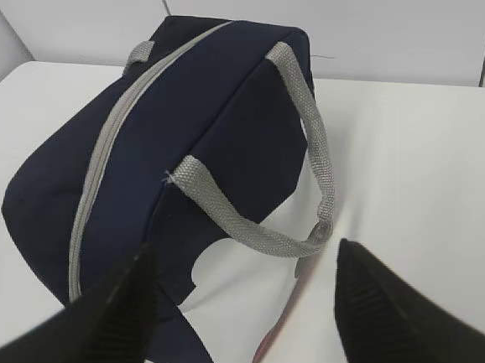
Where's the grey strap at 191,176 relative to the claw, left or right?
left
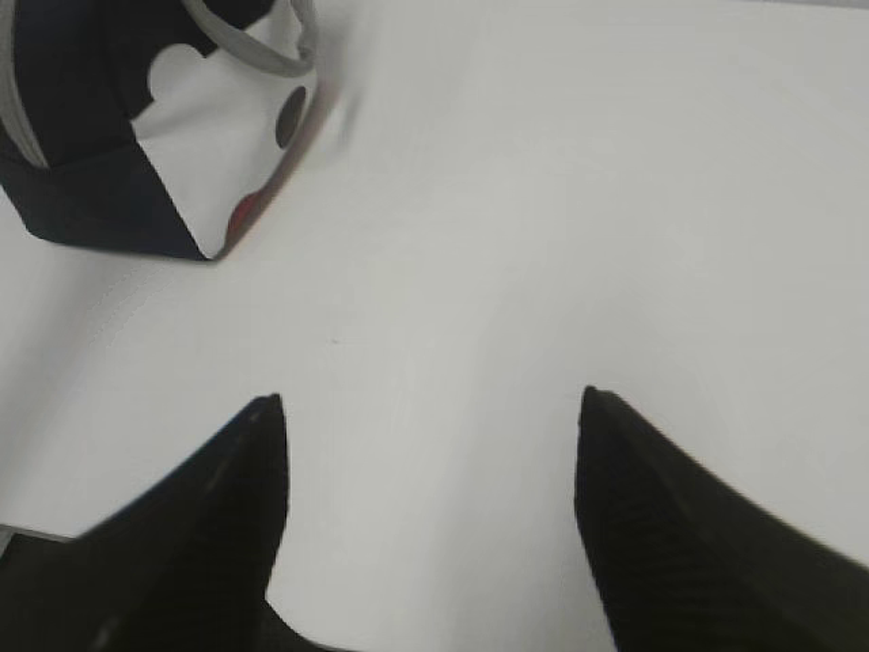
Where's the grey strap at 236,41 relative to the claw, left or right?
left
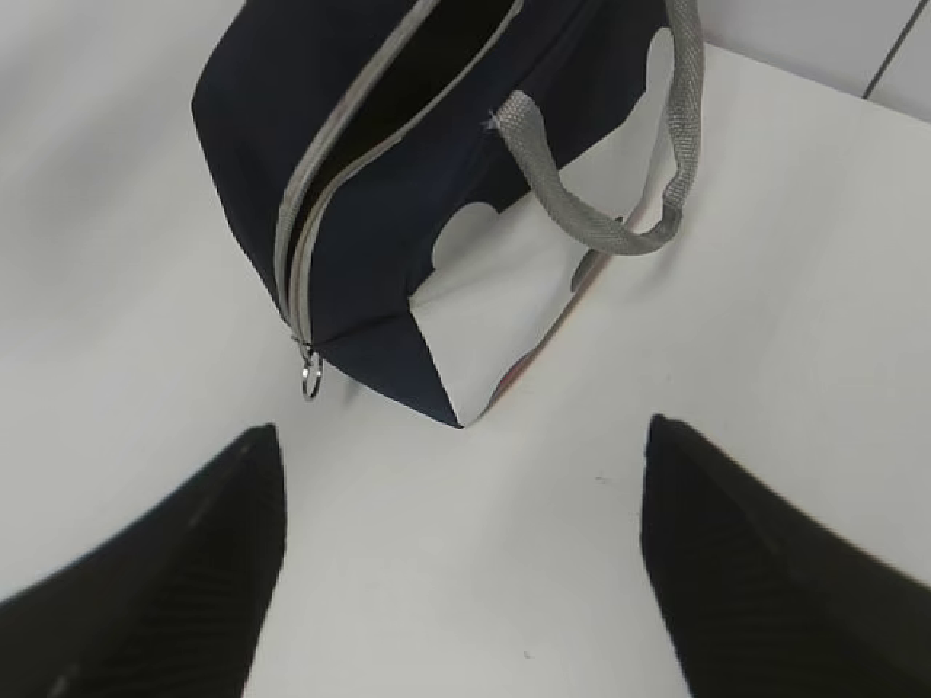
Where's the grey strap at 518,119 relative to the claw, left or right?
right
